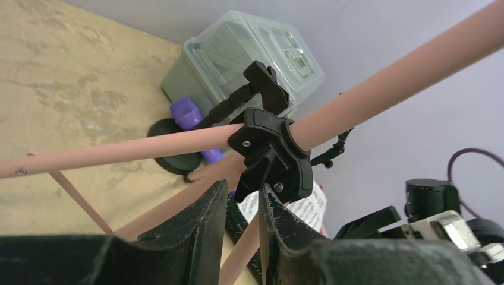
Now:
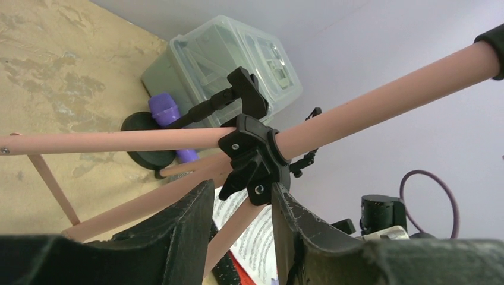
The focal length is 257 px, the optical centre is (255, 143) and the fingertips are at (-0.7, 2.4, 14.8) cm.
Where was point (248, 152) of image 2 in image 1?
[261, 148]
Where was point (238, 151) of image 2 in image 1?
[250, 148]
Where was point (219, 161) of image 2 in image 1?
[236, 159]
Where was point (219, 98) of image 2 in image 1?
[238, 95]
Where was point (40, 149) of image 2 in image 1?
[58, 166]
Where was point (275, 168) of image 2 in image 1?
[293, 162]
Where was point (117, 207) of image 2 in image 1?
[146, 213]
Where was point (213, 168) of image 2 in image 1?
[229, 167]
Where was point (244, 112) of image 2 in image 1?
[264, 107]
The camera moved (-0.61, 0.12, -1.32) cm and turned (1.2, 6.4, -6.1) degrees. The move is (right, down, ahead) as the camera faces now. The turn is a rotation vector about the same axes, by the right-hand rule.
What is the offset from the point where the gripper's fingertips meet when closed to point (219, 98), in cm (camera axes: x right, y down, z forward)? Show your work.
In image 1: (238, 95)
Lens distortion: small
With the camera's turn undone = (238, 95) rotated by (-1.2, -6.4, 6.1) degrees = (214, 97)
Disparity in x = 214 - 219 = -5 px, too small to triangulate
Estimated depth ≈ 38.8 cm
Right of the camera = (x - centre x) * depth / focal length = (219 - 255) * 38.8 / 257 = -5.4 cm
Down from the camera = (y - centre y) * depth / focal length = (98 - 143) * 38.8 / 257 = -6.8 cm
Offset = (right, down, depth) - fingertips = (-5.4, -6.8, 38.8) - (-0.7, 2.4, 14.8) = (-4.7, -9.2, 24.0) cm
Would closing now pinch that exact spot? no
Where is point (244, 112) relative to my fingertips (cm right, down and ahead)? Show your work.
In image 1: (264, 107)
Lens distortion: small
With the camera's turn undone = (264, 107) rotated by (-1.2, -6.4, 6.1) degrees = (239, 112)
Disparity in x = 239 - 244 = -5 px, too small to triangulate
Estimated depth ≈ 37.0 cm
Right of the camera = (x - centre x) * depth / focal length = (244 - 255) * 37.0 / 257 = -1.6 cm
Down from the camera = (y - centre y) * depth / focal length = (112 - 143) * 37.0 / 257 = -4.5 cm
Offset = (right, down, depth) - fingertips = (-1.6, -4.5, 37.0) - (-0.7, 2.4, 14.8) = (-0.9, -6.9, 22.2) cm
Would closing now pinch that exact spot? no
